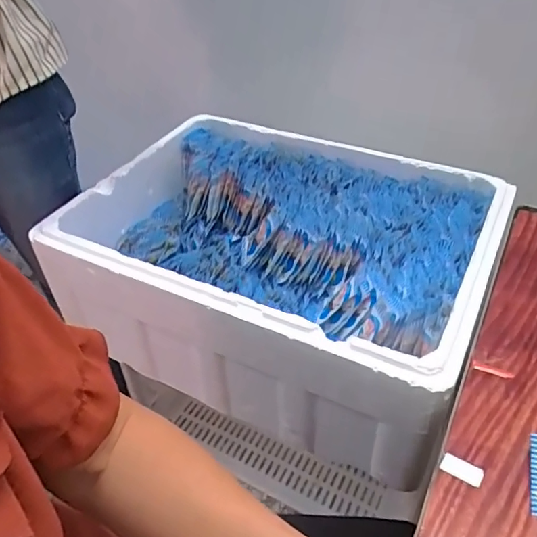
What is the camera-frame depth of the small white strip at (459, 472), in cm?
42.5
